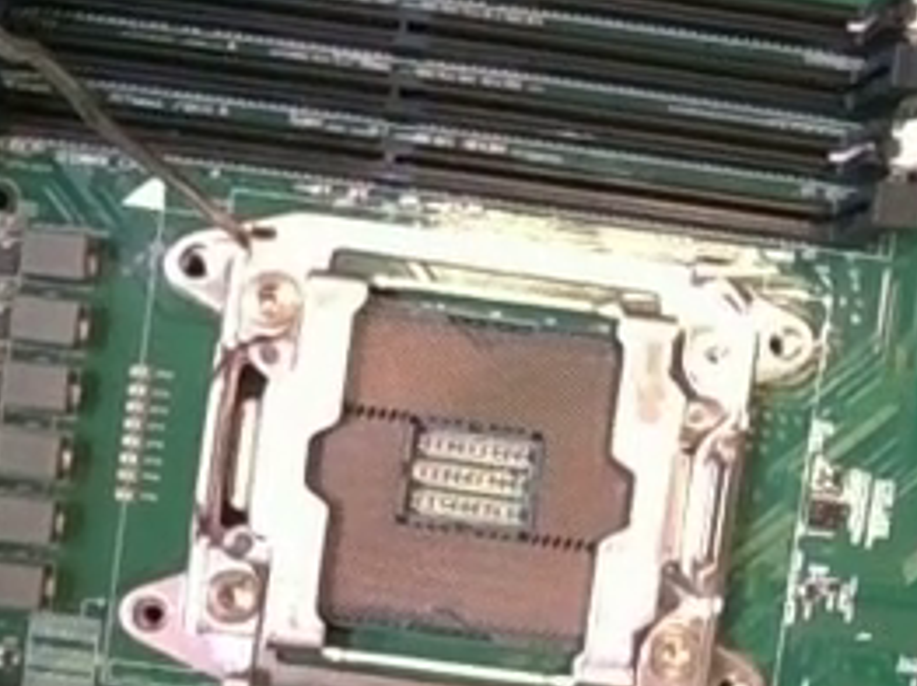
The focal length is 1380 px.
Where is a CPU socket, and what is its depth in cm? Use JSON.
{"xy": [470, 467], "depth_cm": 22.0}
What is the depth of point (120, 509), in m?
0.221
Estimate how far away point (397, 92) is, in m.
0.216
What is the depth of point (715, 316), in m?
0.219
